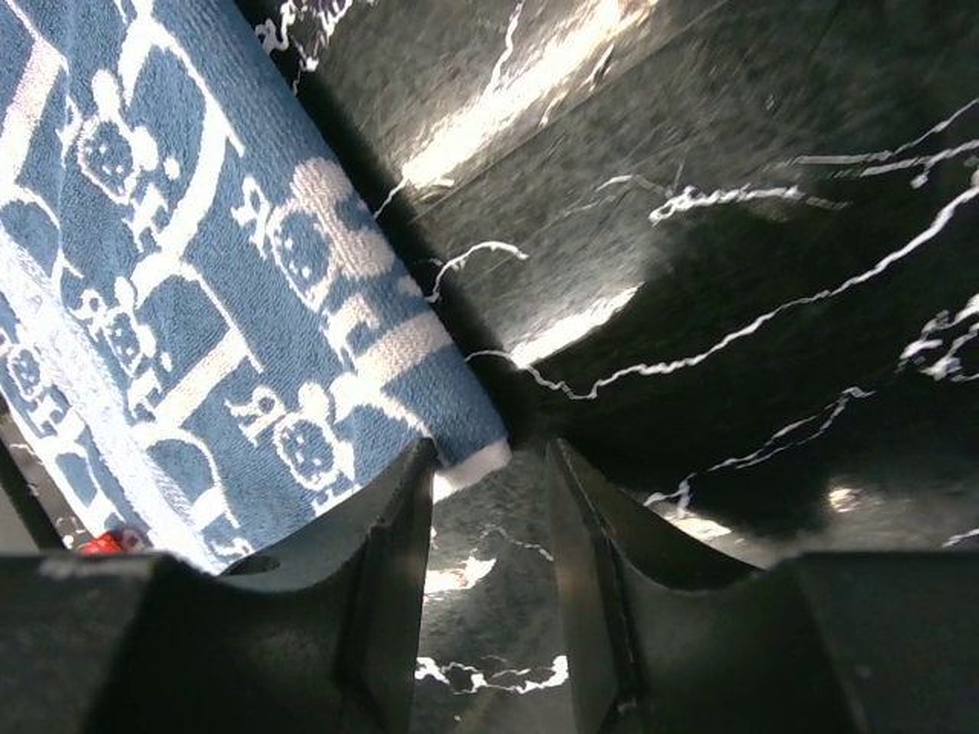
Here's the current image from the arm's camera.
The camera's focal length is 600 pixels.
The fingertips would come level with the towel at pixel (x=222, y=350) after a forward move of 4.4 centimetres.
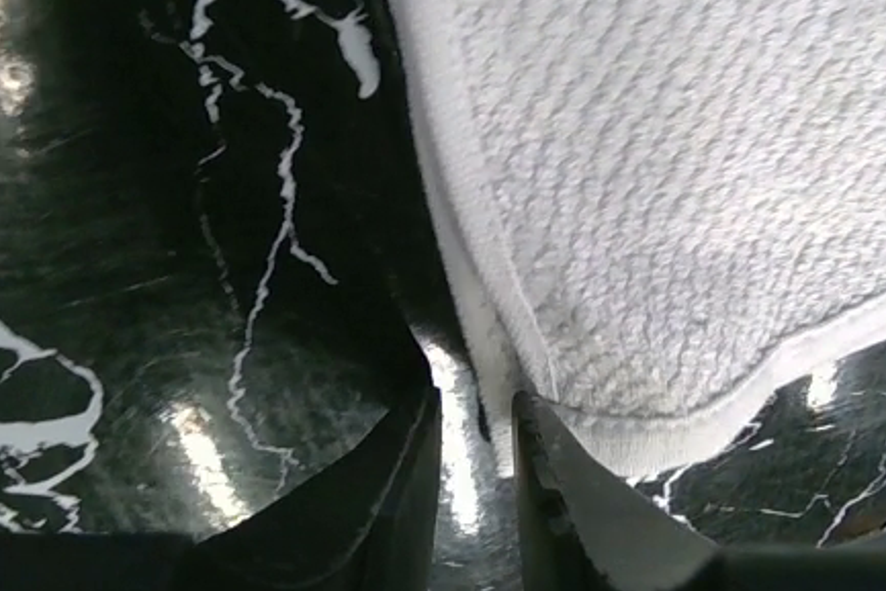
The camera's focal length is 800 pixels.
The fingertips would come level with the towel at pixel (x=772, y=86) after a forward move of 2.9 centimetres.
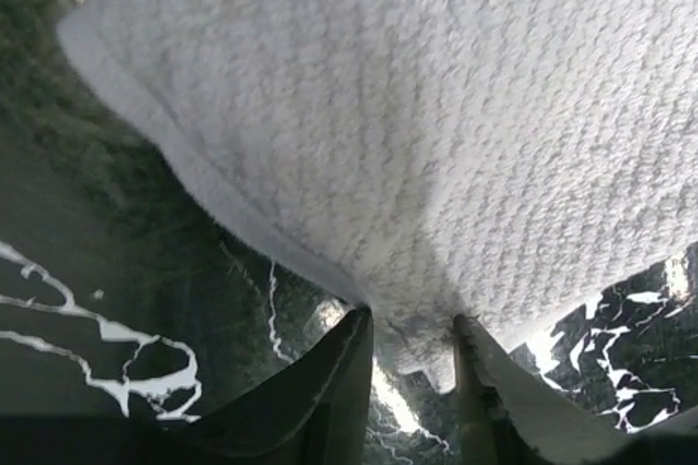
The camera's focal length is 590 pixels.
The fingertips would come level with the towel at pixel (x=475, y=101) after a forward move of 2.0 centimetres.
